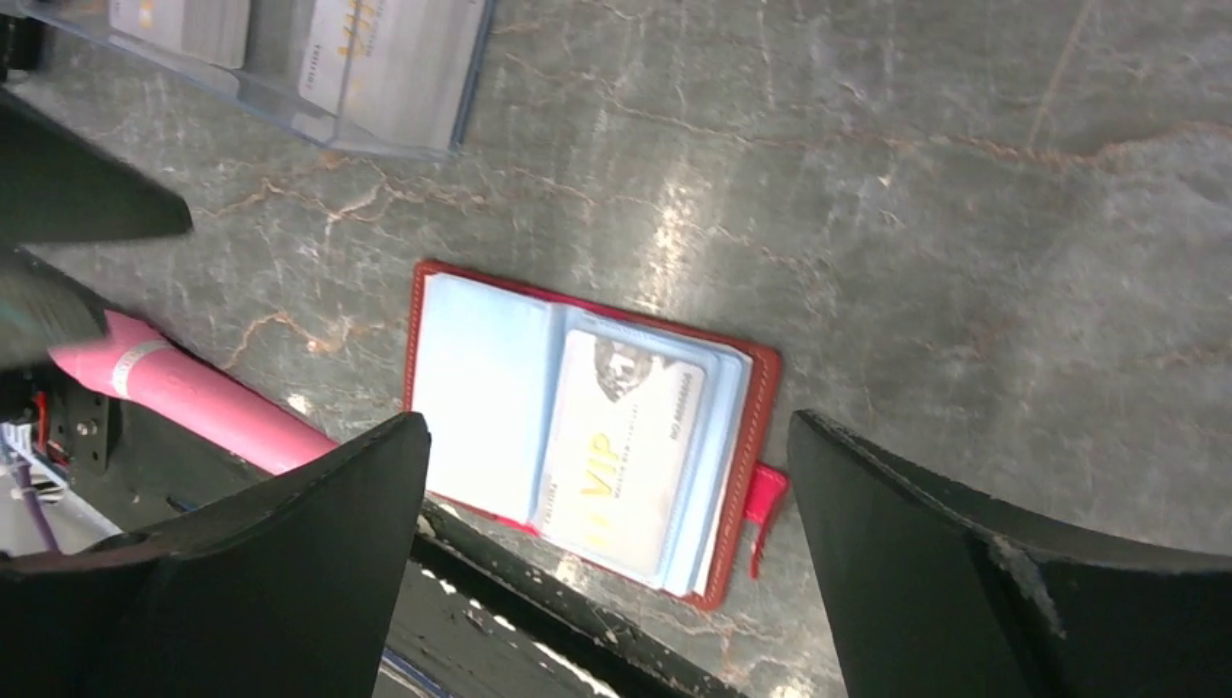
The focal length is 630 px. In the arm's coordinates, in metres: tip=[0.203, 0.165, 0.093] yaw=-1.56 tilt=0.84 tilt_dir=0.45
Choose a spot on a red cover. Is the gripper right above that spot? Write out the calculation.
Red cover: pixel (759, 483)
Where the gripper would land: (703, 372)
Offset right in the image: about 0.019 m
Offset up in the image: about -0.039 m
Image right, in the arm's axes = (cos(yaw), sin(yaw)) = (cos(-1.56), sin(-1.56)) = (0.011, -1.000)
Image up, in the arm's axes = (-sin(yaw), cos(yaw)) = (1.000, 0.011)
Move = offset right * image right + offset up * image up = 0.019 * (0.011, -1.000) + (-0.039) * (1.000, 0.011) = (-0.039, -0.019) m
Goal = tip + move = (0.203, 0.165) + (-0.039, -0.019) = (0.164, 0.146) m
Distance to move = sqrt((-0.039)^2 + (-0.019)^2) = 0.043 m
Lined up (within 0.02 m)? 0.043 >= 0.02, so no
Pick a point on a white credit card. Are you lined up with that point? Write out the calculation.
White credit card: pixel (626, 388)
Where the gripper would land: (703, 372)
Offset right in the image: about -0.028 m
Offset up in the image: about -0.008 m
Image right, in the arm's axes = (cos(yaw), sin(yaw)) = (cos(-1.56), sin(-1.56)) = (0.011, -1.000)
Image up, in the arm's axes = (-sin(yaw), cos(yaw)) = (1.000, 0.011)
Move = offset right * image right + offset up * image up = -0.028 * (0.011, -1.000) + (-0.008) * (1.000, 0.011) = (-0.008, 0.028) m
Goal = tip + move = (0.203, 0.165) + (-0.008, 0.028) = (0.195, 0.193) m
Distance to move = sqrt((-0.008)^2 + 0.028^2) = 0.029 m
Lined up (within 0.02 m)? 0.029 >= 0.02, so no
